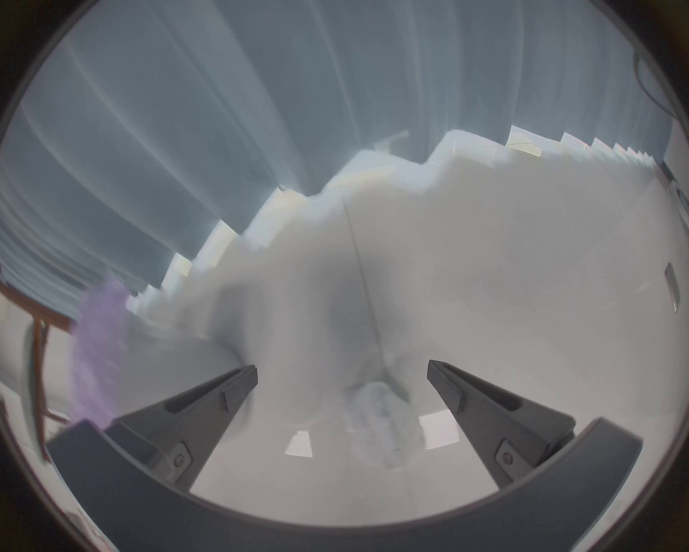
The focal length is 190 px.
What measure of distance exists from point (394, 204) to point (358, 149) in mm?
155

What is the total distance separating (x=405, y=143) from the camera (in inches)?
11.24

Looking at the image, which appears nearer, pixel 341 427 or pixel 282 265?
pixel 341 427

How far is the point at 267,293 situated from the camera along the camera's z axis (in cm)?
32.3

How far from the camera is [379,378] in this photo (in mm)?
214

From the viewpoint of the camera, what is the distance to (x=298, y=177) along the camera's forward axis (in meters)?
0.30

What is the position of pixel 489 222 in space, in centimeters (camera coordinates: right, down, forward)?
(23.1, -8.6, 24.3)

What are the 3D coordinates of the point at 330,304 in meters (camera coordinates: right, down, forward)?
(-0.020, 0.041, 0.278)

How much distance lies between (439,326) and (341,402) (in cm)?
15.9

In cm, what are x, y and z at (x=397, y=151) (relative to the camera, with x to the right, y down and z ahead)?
(10.2, -24.0, 30.9)

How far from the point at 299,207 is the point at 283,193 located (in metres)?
0.10

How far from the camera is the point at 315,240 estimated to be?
1.110 feet

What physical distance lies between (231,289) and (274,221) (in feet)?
0.58

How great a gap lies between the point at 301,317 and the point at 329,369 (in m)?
0.09

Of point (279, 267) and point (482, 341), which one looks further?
point (279, 267)

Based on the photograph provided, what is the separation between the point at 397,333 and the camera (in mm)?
231

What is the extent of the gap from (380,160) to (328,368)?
405 mm

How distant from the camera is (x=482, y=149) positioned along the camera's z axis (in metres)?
0.30

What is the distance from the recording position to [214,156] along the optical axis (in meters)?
0.25

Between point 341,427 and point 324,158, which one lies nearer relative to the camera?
point 341,427

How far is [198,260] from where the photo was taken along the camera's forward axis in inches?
18.34
